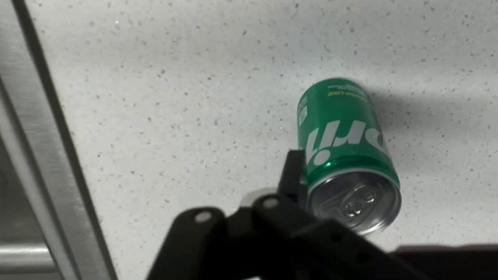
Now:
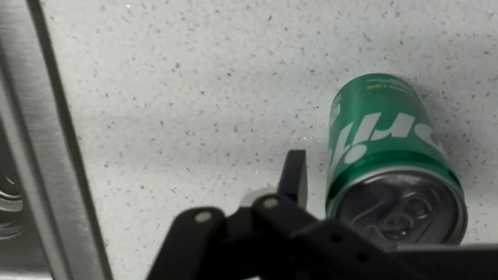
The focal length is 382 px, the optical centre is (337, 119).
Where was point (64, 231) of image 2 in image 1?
[61, 211]
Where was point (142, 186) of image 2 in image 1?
[133, 171]
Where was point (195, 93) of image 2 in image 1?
[180, 94]
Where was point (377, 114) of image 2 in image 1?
[337, 122]
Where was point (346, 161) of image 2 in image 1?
[315, 162]
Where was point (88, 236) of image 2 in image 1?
[84, 215]
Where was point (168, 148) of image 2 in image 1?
[156, 139]
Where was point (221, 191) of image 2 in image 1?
[204, 173]
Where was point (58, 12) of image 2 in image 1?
[49, 26]
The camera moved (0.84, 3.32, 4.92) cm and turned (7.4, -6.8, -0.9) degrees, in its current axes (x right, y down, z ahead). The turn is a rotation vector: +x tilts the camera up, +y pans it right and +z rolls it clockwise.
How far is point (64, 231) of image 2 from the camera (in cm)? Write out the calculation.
Same point in image 1: (61, 211)
Lens distortion: small
Without the rotation = (61, 211) rotated by (-7.4, 6.8, 0.9) degrees = (114, 252)
Parallax in x = 114 - 64 = 50 px
Pixels from centre = 114 - 337 = -223 px
Depth = (focal length × move right - pixels from centre × move ahead) / parallax = (382 × 0.84 - (-223) × 4.92) / 50 = (320.88 - (-1097.16)) / 50 = 1418.04 / 50 = 28.4 cm
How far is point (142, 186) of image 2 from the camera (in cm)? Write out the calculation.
Same point in image 1: (133, 171)
Lens distortion: small
Without the rotation = (133, 171) rotated by (-7.4, 6.8, 0.9) degrees = (183, 215)
Parallax in x = 183 - 142 = 41 px
Pixels from centre = 183 - 337 = -154 px
Depth = (focal length × move right - pixels from centre × move ahead) / parallax = (382 × 0.84 - (-154) × 4.92) / 41 = (320.88 - (-757.68)) / 41 = 1078.56 / 41 = 26.3 cm
